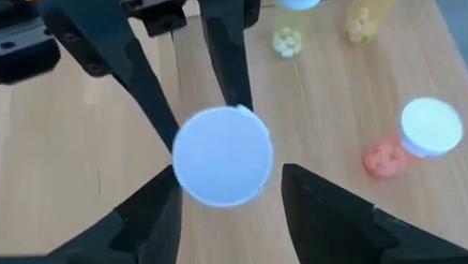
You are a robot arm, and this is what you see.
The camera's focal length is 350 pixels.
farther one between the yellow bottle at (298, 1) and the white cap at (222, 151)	The yellow bottle.
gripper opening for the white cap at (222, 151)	2.4 centimetres.
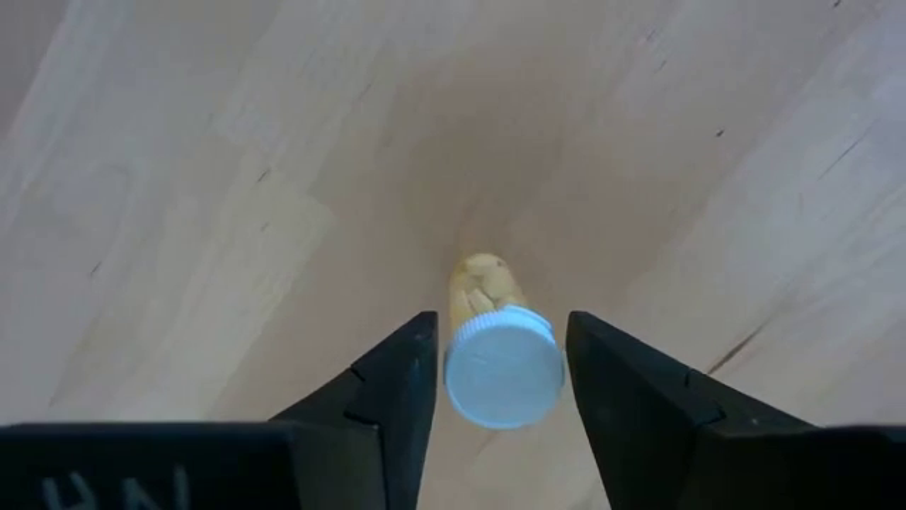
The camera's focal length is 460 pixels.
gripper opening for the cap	2.6 centimetres.
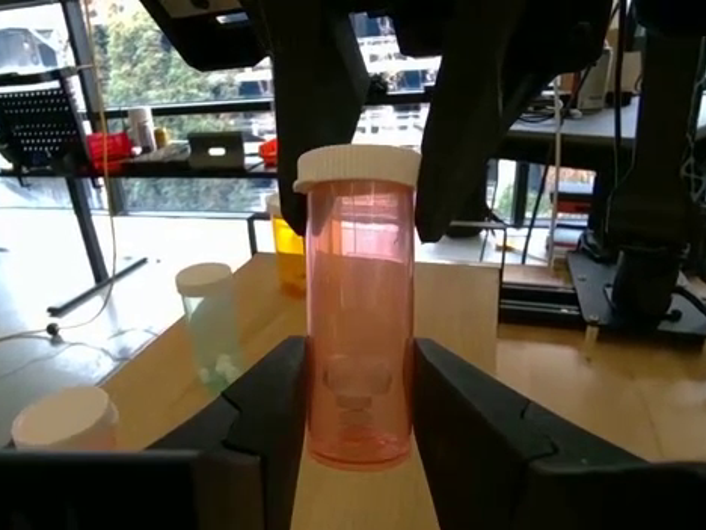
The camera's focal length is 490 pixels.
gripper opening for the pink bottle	2.2 centimetres.
